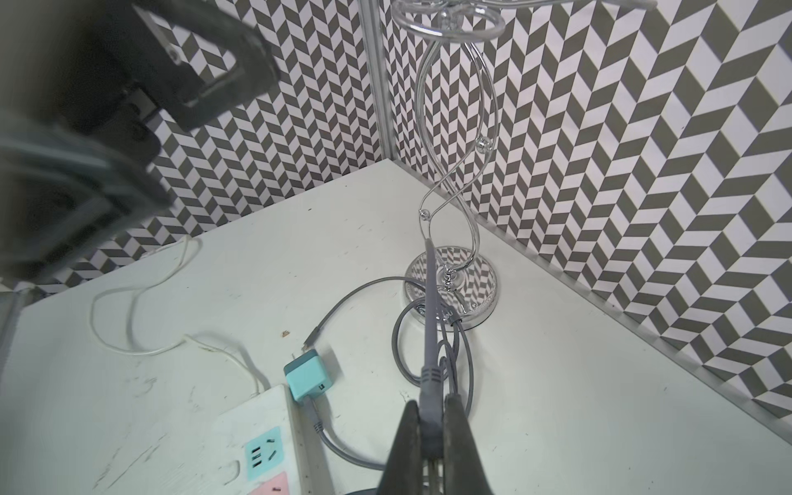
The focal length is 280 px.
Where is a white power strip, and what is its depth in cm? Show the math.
Location: (262, 463)
Edge pixels: (214, 449), (302, 438)
Apparent size = sqrt((302 - 214)^2 + (449 - 438)^2) = 89 px
True size: about 9.1 cm
Depth = focal length * true size / apparent size = 280 * 9.1 / 89 = 28.6 cm
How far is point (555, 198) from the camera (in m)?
0.39
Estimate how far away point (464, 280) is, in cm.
43.2
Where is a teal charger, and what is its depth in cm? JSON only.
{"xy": [306, 373], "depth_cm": 32.8}
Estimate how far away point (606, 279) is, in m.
0.37
